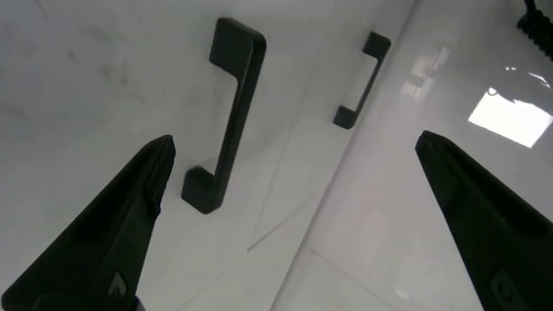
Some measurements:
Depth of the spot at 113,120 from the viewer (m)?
0.113 m
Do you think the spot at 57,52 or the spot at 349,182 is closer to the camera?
The spot at 57,52
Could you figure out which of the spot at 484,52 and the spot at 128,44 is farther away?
The spot at 484,52
